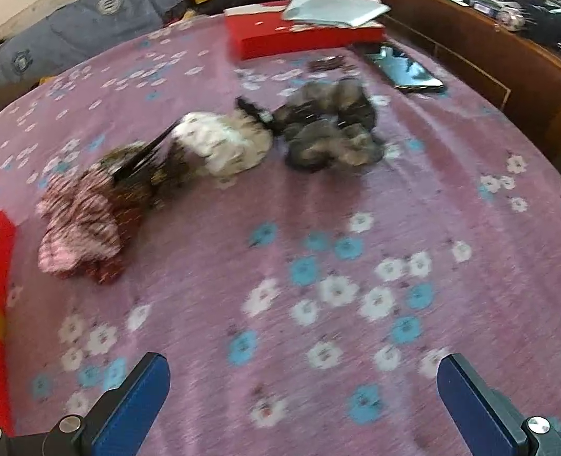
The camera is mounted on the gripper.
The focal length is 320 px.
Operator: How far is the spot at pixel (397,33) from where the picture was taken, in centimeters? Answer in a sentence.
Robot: Seen from the camera, the spot at pixel (397,33) lies at a depth of 66.7 centimeters.
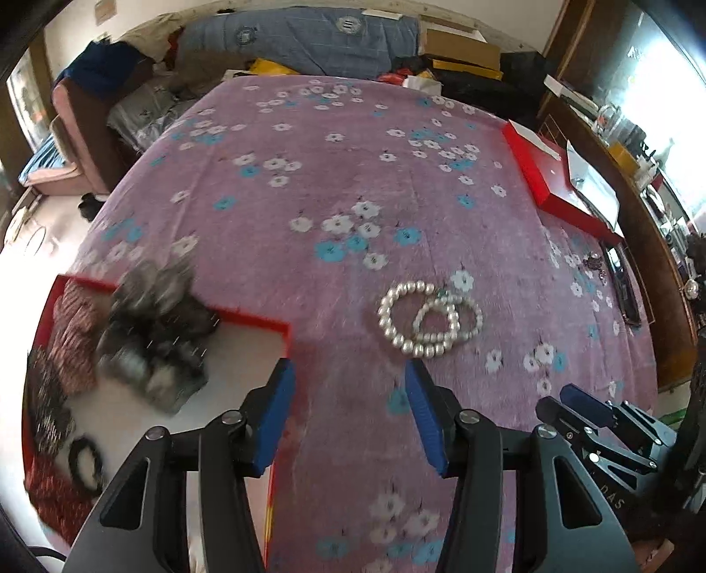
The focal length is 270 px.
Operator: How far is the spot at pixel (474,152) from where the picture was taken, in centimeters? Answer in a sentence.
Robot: Seen from the camera, the spot at pixel (474,152) lies at a depth of 35.6 centimeters.
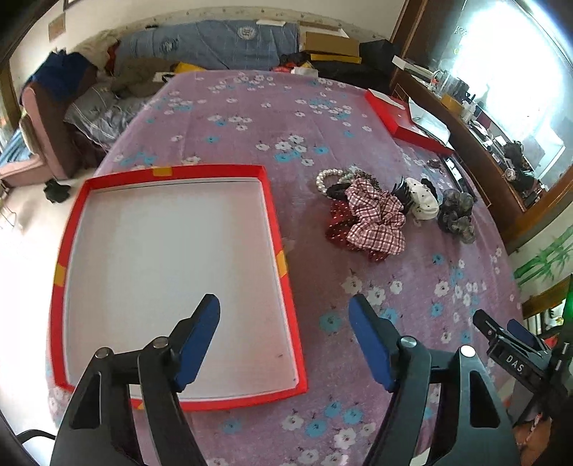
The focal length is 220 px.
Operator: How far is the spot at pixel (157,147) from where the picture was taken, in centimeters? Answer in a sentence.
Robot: Seen from the camera, the spot at pixel (157,147) lies at a depth of 30.1 centimeters.
